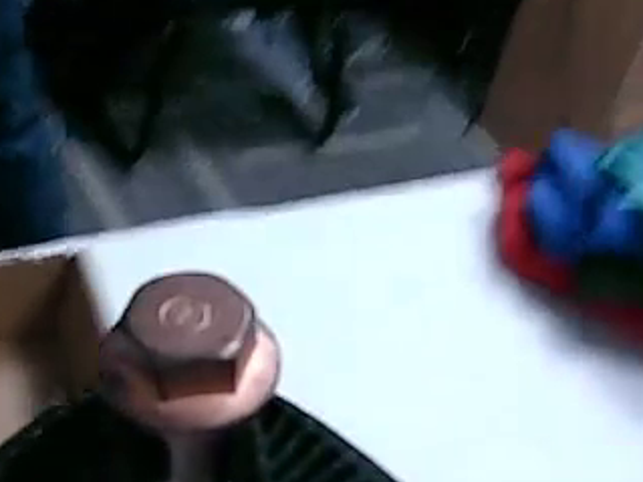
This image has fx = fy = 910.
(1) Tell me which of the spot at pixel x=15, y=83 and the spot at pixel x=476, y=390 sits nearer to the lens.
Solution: The spot at pixel x=476, y=390.
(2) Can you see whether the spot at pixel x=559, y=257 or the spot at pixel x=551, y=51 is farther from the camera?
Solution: The spot at pixel x=551, y=51.
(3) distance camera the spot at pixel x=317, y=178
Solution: Approximately 197.5 cm.
